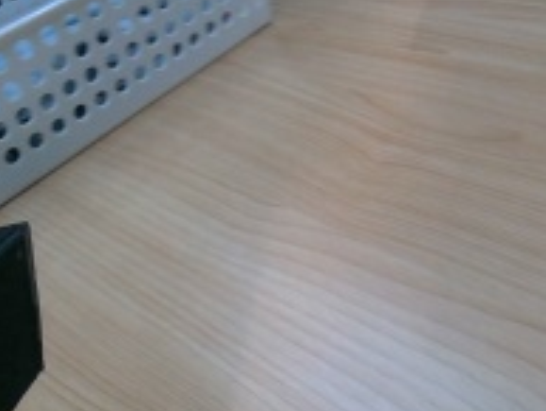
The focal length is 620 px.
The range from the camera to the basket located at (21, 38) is 12 in.
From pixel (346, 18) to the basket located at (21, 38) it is 9 in.
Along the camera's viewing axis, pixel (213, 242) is 11 in out.
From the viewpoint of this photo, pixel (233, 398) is 8 in away.
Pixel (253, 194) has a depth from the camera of 12 in.
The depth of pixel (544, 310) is 8 in.
